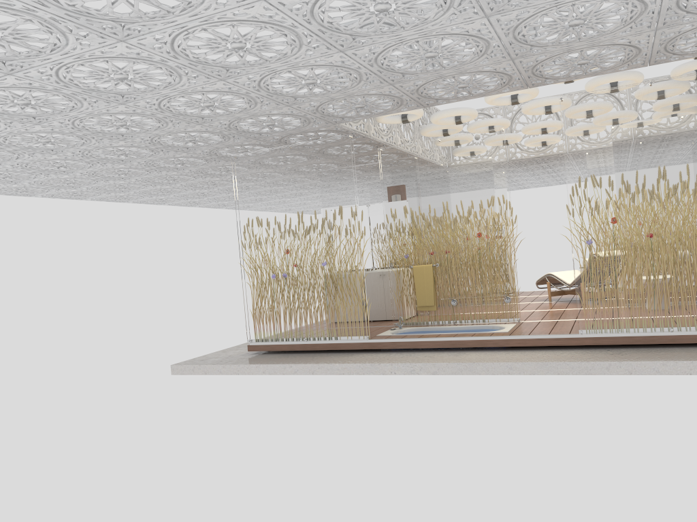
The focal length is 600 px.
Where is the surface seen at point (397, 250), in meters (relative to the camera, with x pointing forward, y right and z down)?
(8.72, 0.70, -0.15)

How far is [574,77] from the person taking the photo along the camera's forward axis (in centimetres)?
651

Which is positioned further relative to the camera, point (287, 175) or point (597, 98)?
point (287, 175)

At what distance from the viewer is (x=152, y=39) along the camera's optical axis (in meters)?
4.45

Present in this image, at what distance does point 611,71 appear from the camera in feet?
21.0

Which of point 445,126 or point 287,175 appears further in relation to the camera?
point 445,126

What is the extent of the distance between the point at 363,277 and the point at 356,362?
1.18 m

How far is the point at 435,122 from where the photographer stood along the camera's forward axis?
9.24m

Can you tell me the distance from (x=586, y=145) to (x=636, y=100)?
2.10ft

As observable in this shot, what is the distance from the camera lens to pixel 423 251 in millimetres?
8566

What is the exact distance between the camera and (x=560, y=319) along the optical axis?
7949mm

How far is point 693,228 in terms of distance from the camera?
611cm

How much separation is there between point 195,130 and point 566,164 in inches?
173

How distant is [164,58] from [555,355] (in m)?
4.77

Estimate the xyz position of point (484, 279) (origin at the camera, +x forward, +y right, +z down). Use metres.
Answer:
(8.23, 1.86, 0.25)

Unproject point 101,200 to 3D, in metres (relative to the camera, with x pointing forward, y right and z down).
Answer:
(13.34, -5.47, -1.35)

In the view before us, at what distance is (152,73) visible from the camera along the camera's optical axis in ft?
17.2

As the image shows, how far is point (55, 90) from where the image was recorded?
5.44 meters

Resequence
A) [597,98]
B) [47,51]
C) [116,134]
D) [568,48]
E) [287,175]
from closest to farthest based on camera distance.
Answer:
[47,51], [568,48], [597,98], [116,134], [287,175]

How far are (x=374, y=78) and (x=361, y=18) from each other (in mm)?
1532

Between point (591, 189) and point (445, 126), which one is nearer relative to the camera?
point (591, 189)

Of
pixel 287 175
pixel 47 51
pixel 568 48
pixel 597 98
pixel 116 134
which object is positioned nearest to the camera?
pixel 47 51

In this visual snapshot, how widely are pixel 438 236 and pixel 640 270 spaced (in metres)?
2.83
